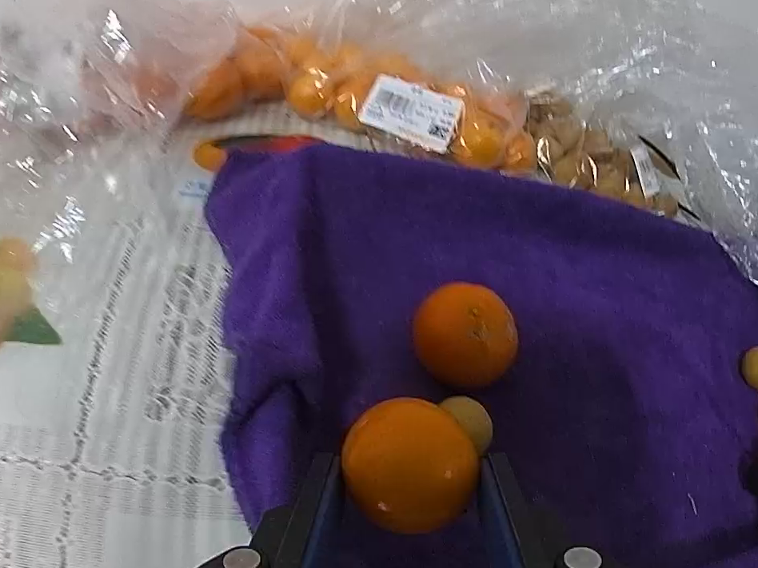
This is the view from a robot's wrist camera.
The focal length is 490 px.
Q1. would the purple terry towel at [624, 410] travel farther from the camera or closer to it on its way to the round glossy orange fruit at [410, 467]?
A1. closer

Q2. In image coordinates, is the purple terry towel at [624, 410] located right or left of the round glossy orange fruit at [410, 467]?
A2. right

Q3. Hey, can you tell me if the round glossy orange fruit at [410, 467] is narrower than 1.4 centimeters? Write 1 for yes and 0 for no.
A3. 0

